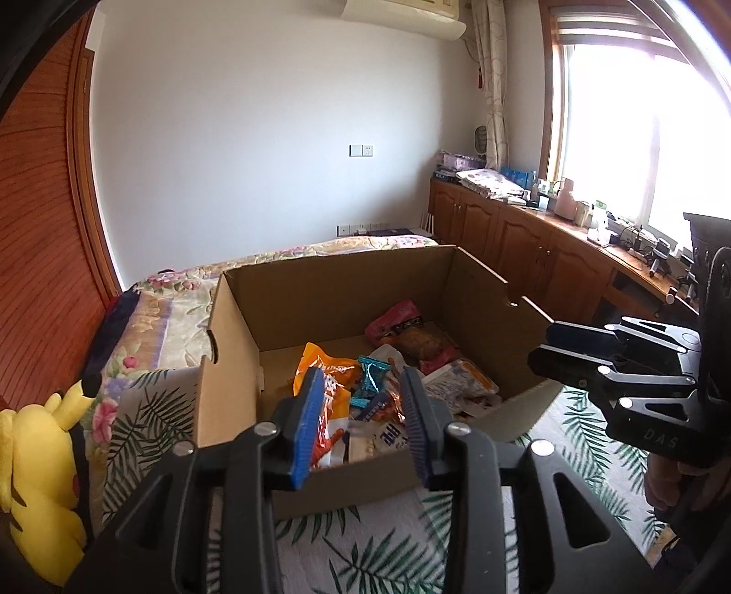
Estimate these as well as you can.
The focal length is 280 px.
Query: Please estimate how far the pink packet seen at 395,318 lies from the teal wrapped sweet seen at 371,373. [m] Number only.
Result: 0.100
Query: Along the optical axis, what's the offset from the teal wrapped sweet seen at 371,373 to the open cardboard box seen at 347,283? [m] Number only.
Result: 0.052
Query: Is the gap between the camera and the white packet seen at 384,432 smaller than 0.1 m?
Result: no
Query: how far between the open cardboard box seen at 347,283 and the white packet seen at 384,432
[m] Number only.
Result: 0.178
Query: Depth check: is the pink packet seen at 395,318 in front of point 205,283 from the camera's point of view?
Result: yes
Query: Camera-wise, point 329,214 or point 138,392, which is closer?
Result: point 138,392
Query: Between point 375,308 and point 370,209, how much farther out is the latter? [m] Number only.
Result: 1.657
